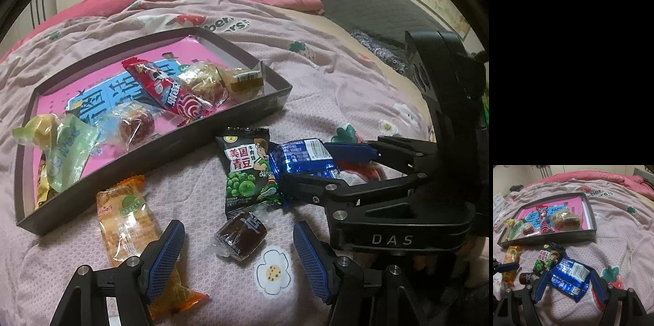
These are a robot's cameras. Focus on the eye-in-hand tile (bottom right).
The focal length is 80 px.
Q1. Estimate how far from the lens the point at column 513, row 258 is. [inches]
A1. 5.4 inches.

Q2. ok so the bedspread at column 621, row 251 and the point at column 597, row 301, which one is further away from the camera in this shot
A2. The bedspread at column 621, row 251.

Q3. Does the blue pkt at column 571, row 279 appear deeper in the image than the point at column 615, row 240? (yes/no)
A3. No.

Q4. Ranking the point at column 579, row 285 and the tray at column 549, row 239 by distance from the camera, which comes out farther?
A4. The tray at column 549, row 239.

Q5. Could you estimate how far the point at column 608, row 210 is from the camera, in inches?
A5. 8.0 inches.

